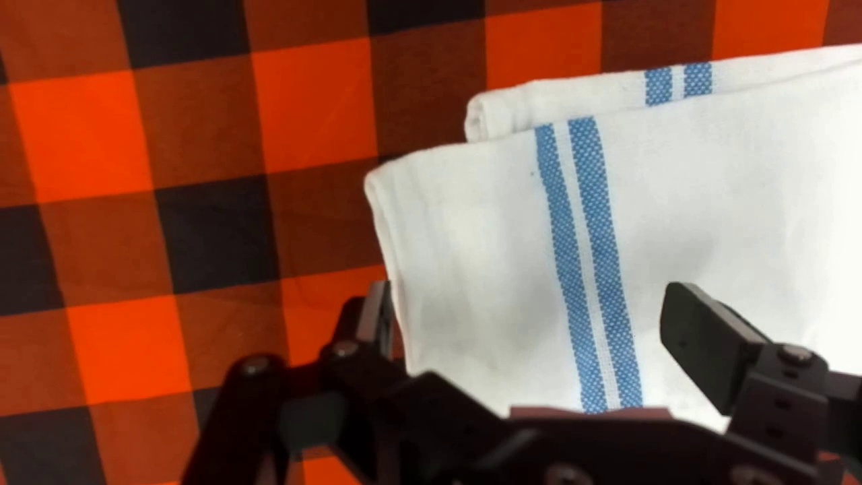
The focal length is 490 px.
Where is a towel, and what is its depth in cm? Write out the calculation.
Pixel: (543, 223)
Opposite edges: (610, 112), (670, 409)
Size in the image = √((670 − 610)² + (409 − 112)²) = 303 px
True size ≈ 11.7 cm
Distance = focal length × true size / size in the image = 490 × 11.7 / 303 = 18.9 cm
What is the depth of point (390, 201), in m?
0.171
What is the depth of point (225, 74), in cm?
16.7
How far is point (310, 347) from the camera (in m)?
0.196
